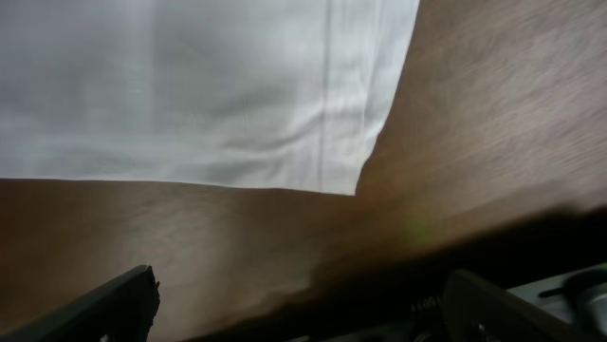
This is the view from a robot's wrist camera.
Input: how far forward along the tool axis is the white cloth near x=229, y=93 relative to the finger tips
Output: 8.1 centimeters
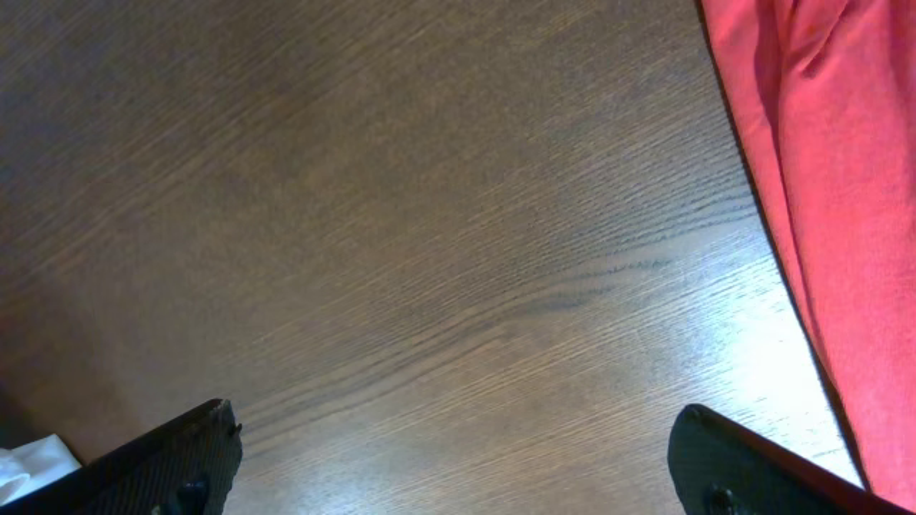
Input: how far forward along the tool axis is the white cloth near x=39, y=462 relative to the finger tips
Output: 16.9 centimeters
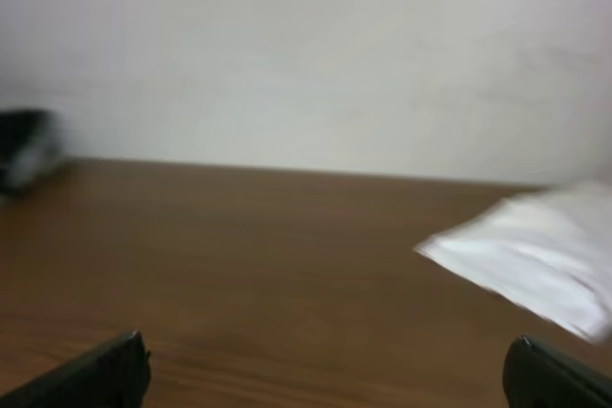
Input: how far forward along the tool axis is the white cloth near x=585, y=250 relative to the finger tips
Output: 28.2 centimeters
